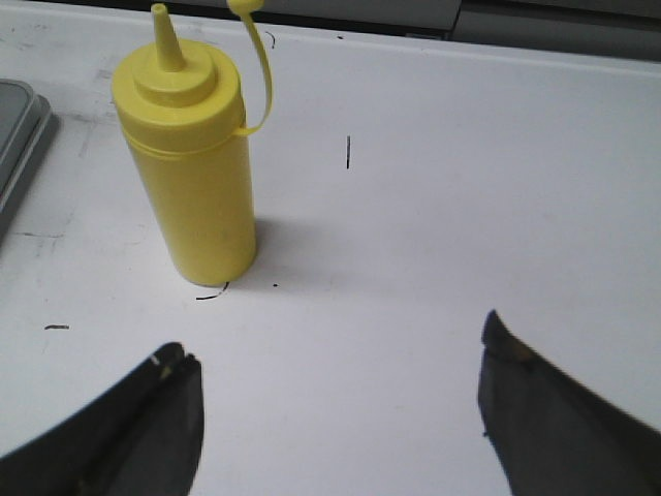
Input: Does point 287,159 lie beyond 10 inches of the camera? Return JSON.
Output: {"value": true}
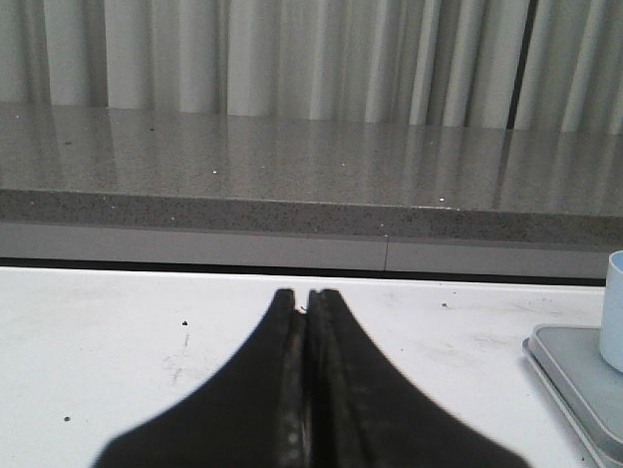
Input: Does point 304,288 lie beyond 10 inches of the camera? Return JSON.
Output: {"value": true}
